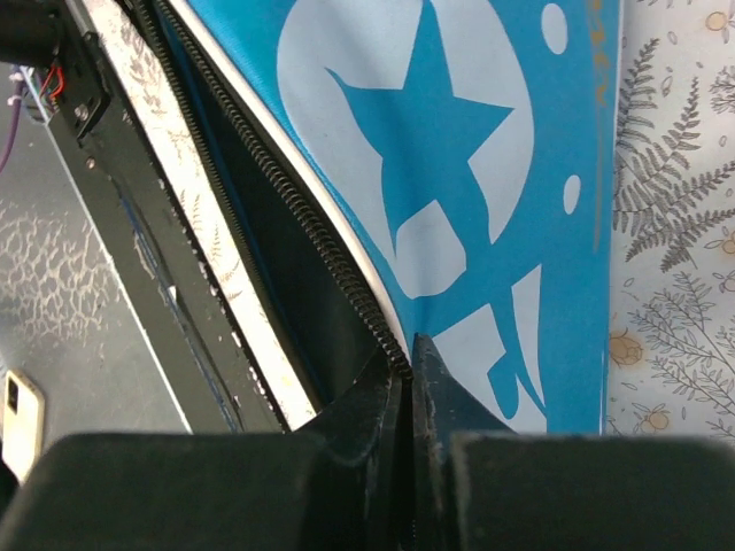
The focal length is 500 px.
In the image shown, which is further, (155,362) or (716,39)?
(155,362)

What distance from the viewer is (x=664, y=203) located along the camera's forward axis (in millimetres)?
250

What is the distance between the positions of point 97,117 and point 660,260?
0.521 meters

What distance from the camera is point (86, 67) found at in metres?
0.505

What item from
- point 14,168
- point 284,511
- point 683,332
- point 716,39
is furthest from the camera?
point 14,168

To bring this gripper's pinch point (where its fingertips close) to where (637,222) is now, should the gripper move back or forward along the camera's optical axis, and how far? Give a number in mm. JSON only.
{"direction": "forward", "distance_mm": 110}

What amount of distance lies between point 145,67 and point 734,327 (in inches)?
19.70

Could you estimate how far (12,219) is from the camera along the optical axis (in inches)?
25.91

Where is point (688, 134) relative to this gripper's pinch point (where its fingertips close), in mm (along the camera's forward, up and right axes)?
(90, 92, 151)

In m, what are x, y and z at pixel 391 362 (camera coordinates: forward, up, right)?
(0.113, -0.020, 0.006)

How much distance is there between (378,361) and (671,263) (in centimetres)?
21.1

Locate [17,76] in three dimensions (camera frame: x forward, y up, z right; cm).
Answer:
(59.0, 22.3, -39.0)

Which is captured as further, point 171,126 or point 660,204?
point 171,126

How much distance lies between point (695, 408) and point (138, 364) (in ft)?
1.695

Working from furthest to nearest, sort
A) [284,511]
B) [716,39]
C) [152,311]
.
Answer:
[152,311] > [716,39] > [284,511]

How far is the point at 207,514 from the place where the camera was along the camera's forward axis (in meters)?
0.032

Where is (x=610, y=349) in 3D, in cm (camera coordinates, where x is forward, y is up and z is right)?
(27.6, -4.3, 14.1)

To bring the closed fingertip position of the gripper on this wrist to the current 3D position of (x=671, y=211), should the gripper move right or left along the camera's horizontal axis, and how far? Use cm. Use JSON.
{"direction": "right", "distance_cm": 14.8}

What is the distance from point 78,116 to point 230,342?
0.277 m

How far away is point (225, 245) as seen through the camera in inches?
17.55

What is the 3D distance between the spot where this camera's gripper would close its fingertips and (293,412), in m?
0.309

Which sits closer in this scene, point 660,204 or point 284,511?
point 284,511

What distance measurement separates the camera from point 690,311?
0.821 ft

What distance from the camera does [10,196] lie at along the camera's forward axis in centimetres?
65.0

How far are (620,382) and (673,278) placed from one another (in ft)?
0.222

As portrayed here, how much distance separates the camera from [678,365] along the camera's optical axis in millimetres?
257

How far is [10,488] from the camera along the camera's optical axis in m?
0.882
